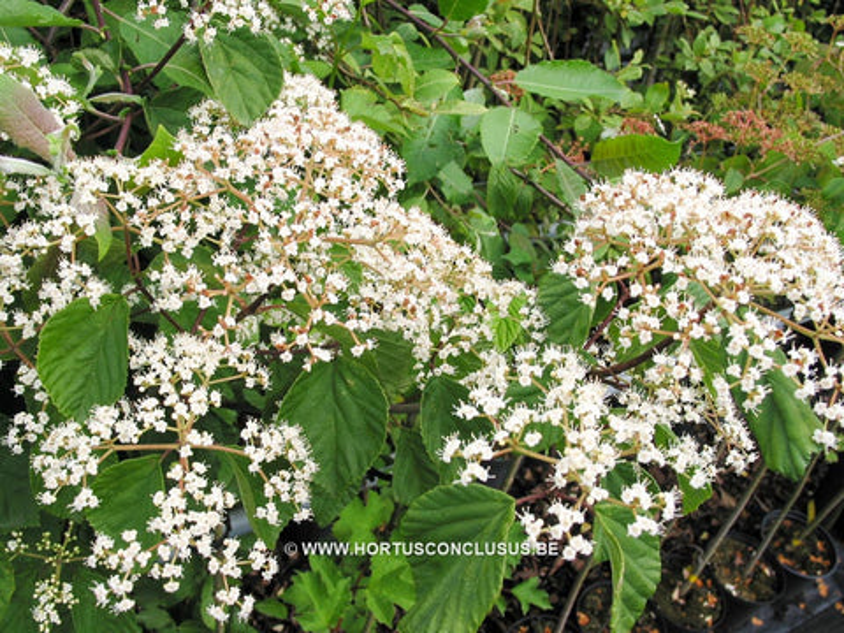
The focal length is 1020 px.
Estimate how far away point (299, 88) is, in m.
0.862
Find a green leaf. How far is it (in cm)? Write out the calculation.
Pixel: (338, 421)
Endpoints: (329, 363), (349, 487)
Size in pixels = sqrt((349 - 329)^2 + (487 - 363)^2) = 126 px
Actual size: about 10.0 cm
Distance = focal length * actual size / size in pixels = 1020 * 10.0 / 126 = 81.0 cm
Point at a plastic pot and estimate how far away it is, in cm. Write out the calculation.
Pixel: (800, 551)
Endpoints: (771, 512), (825, 579)
Size in pixels = sqrt((825 - 771)^2 + (579 - 512)^2) = 86 px
Actual size: about 11.9 cm
Distance = focal length * actual size / size in pixels = 1020 * 11.9 / 86 = 141.1 cm
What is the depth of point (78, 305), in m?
0.773
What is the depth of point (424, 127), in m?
0.990
